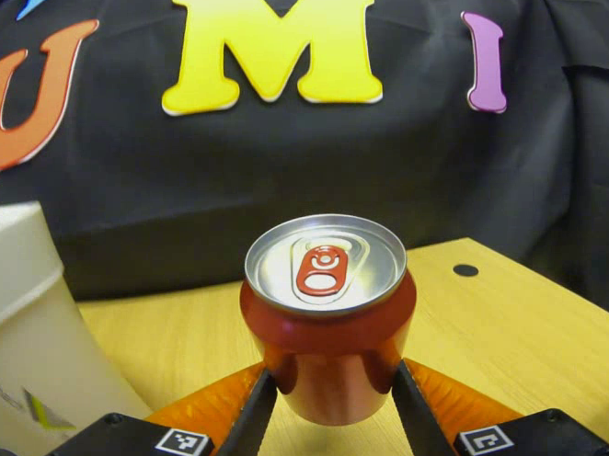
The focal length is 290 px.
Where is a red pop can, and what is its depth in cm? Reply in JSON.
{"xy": [327, 291], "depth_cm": 8.0}
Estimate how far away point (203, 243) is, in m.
0.435
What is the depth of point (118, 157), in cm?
31.9
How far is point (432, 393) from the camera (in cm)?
10.1
